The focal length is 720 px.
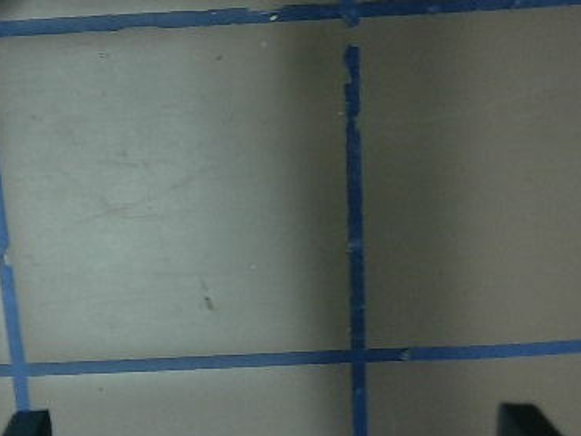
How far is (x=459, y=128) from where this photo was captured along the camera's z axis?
486mm

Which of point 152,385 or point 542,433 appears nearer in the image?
point 542,433

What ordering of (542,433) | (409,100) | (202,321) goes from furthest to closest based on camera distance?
(202,321) > (409,100) > (542,433)

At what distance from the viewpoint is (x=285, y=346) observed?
1.712 ft

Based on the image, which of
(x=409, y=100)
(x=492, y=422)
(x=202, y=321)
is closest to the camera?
(x=409, y=100)

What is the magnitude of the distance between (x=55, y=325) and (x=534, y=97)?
35.8 cm

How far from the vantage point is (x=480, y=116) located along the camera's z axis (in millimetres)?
485

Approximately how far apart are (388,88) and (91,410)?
0.309 meters

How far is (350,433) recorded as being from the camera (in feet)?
1.791

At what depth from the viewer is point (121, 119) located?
46.4 centimetres

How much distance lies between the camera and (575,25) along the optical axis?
47.2 cm

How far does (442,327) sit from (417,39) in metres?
0.200

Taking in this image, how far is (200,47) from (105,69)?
2.50 inches

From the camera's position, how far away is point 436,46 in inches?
18.45

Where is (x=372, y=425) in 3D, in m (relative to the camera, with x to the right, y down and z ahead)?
(0.058, 0.150, 0.546)

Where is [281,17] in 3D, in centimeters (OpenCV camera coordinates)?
(-0.5, -12.7, 45.5)

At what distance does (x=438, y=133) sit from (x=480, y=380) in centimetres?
18.3

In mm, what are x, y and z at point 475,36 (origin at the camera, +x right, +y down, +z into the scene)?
(117, -116, 469)

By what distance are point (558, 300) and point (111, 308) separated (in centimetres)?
31.0

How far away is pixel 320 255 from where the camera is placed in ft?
1.654

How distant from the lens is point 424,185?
496 mm

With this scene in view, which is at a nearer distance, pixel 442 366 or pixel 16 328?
pixel 16 328

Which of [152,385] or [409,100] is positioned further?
[152,385]
